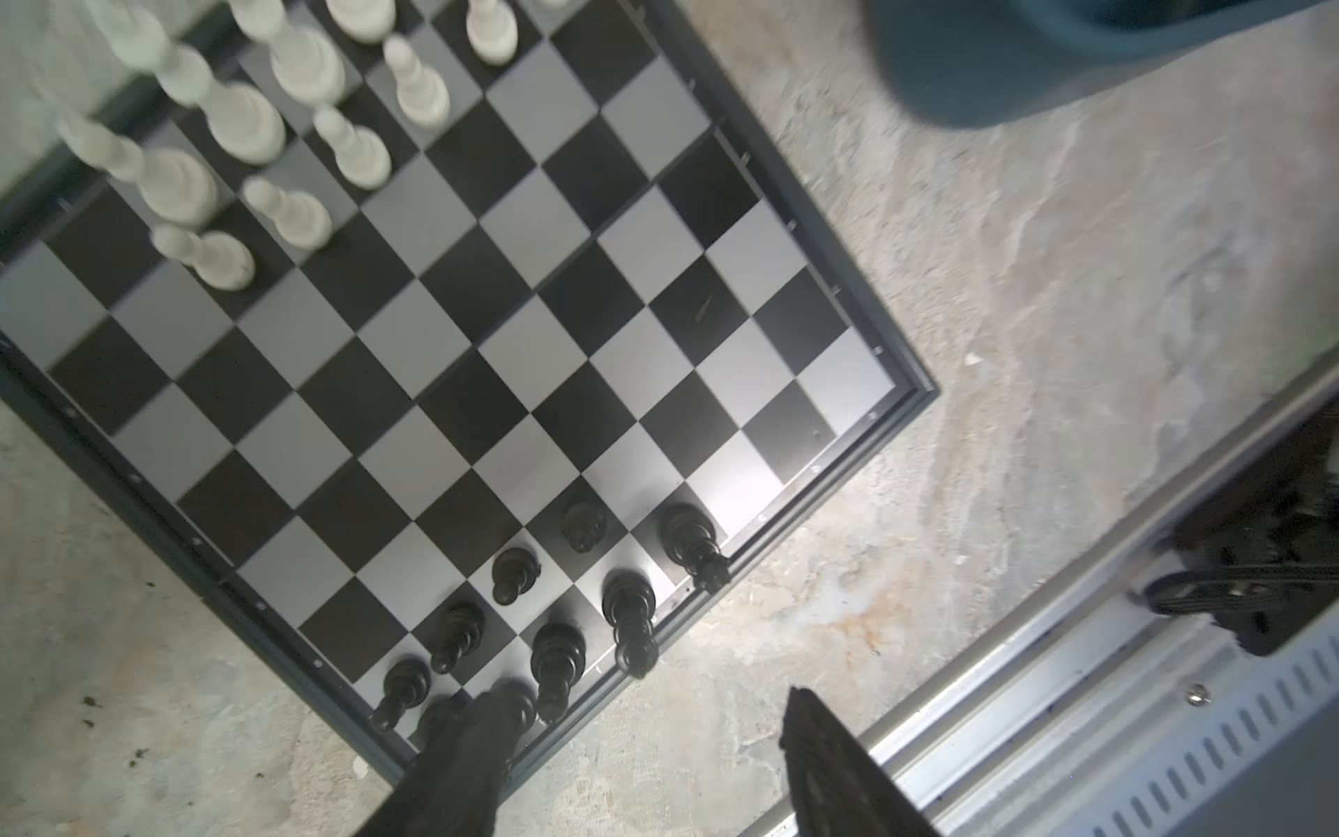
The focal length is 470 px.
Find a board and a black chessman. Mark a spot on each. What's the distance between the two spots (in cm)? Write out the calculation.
Board: at (588, 315), depth ~ 16.7 cm
Black chessman: at (630, 597), depth ~ 16.9 cm
Gap across the image ~ 9.6 cm
Depth gap = 16.9 - 16.7 = 0.2 cm
Total distance = sqrt(gap across the image**2 + depth gap**2) = sqrt(9.6**2 + 0.2**2) = 9.6 cm
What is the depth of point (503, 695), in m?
0.171
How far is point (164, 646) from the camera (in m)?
0.183
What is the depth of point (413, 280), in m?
0.160
